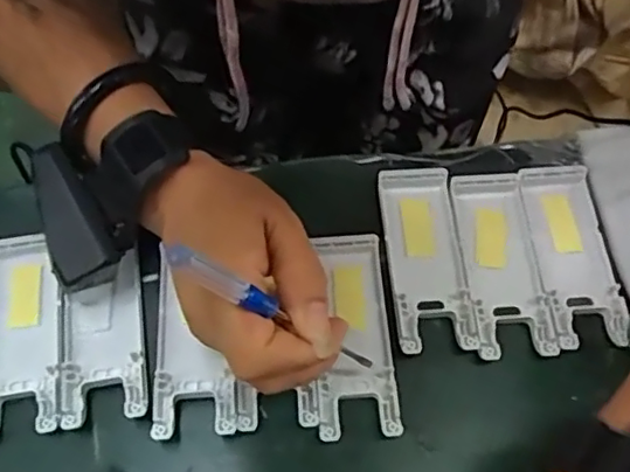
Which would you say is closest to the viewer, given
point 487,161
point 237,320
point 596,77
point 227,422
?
point 237,320

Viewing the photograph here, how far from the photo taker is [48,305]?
13.76 inches

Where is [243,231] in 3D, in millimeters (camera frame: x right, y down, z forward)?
(-31, -2, 289)

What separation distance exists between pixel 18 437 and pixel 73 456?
2.9cm

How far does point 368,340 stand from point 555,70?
1.012 metres

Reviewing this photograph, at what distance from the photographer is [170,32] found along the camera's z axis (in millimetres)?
540

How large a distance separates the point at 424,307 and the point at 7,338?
21.6cm

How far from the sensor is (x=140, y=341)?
0.340m

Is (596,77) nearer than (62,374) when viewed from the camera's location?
No

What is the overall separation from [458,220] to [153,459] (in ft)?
0.662

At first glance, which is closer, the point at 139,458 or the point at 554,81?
the point at 139,458

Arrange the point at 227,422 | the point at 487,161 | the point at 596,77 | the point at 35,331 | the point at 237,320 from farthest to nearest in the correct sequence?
the point at 596,77 > the point at 487,161 > the point at 35,331 > the point at 227,422 > the point at 237,320

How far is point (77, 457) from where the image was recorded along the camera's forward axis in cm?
32.0

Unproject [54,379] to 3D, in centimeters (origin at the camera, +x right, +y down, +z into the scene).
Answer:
(-12.9, 7.1, 33.1)

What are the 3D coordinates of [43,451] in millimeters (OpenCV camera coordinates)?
(-130, 103, 320)

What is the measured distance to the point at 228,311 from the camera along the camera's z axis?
26.9 cm

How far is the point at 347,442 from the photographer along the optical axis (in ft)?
1.060

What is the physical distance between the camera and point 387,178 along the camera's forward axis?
377 millimetres

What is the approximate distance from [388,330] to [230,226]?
4.17 inches

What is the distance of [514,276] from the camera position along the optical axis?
0.362 metres

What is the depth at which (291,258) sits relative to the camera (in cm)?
29.1

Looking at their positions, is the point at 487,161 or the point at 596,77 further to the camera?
the point at 596,77

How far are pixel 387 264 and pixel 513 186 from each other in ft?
0.289
